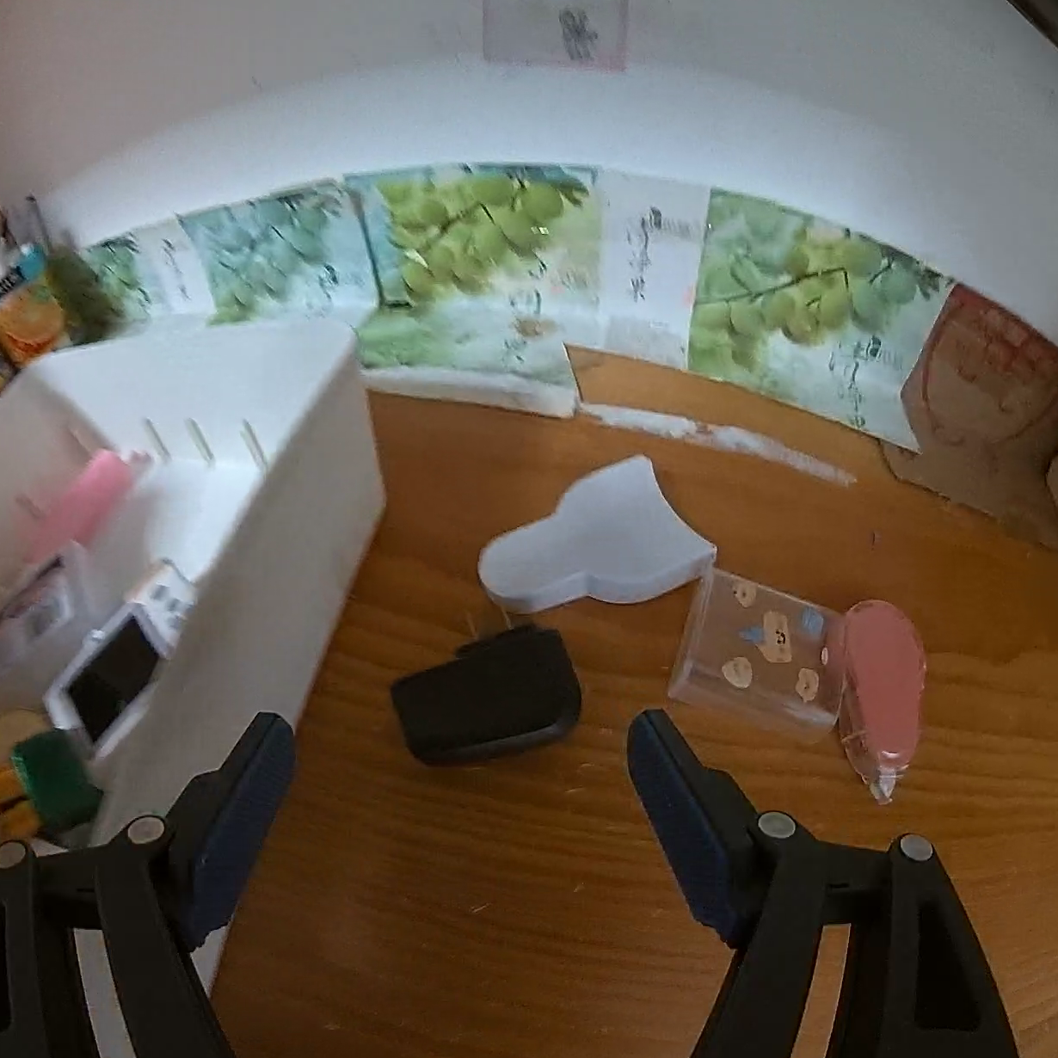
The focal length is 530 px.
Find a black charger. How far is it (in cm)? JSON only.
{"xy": [486, 706], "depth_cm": 16.2}
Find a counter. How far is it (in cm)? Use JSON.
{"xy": [542, 917], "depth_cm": 14.4}
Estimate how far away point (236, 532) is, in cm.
12.6
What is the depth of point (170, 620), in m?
0.189
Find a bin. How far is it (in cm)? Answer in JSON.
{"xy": [249, 521], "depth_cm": 13.1}
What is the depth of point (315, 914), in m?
0.149
